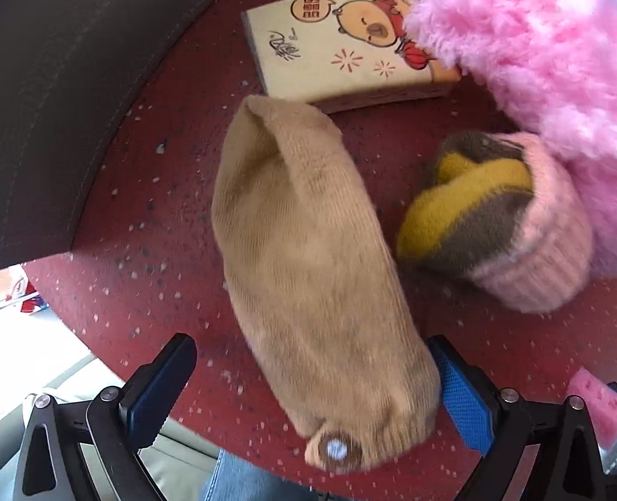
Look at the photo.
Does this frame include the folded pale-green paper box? No.
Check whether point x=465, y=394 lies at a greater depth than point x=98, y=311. No.
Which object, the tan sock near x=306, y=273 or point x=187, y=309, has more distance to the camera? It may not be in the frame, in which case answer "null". Point x=187, y=309 is the farther one.
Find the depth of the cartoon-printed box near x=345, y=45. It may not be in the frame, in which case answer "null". Around 2.9 in.
